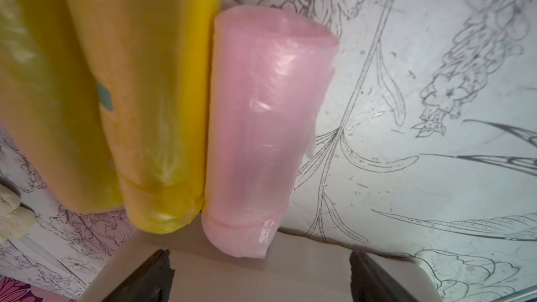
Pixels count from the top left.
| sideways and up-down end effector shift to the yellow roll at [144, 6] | Left by 0.04 m, up by 0.09 m |
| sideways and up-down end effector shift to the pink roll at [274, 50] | Right by 0.00 m, up by 0.08 m |
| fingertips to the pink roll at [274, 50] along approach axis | 0.01 m |
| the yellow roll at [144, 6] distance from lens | 0.06 m |
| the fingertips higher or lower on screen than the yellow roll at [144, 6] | Lower |
